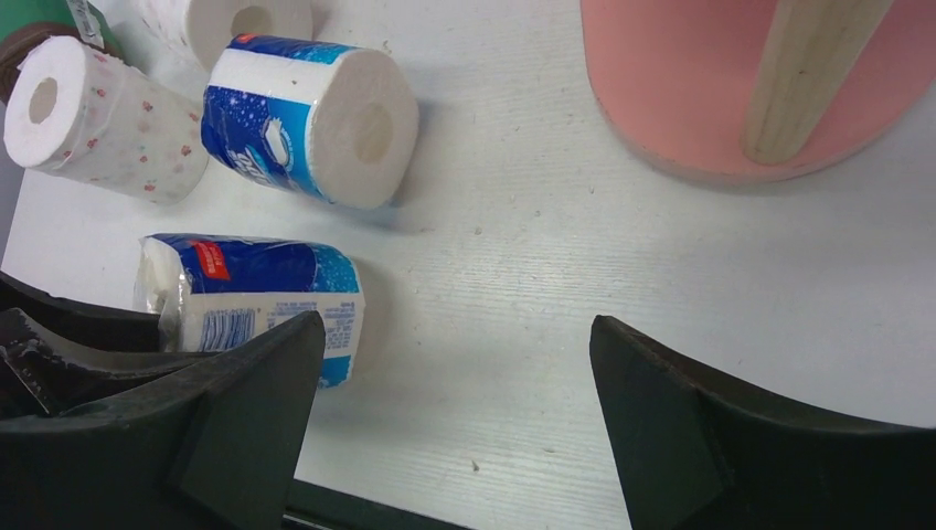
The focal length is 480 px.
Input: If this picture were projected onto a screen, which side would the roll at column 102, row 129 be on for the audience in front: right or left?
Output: Left
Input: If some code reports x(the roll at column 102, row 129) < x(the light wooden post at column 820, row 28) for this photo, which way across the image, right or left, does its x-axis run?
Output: Right
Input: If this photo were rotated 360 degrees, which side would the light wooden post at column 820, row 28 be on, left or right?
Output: Right
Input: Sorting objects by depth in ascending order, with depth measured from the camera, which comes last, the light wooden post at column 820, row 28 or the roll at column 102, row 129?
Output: The roll
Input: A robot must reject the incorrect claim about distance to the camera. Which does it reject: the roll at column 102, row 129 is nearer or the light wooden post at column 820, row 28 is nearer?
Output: The roll is nearer
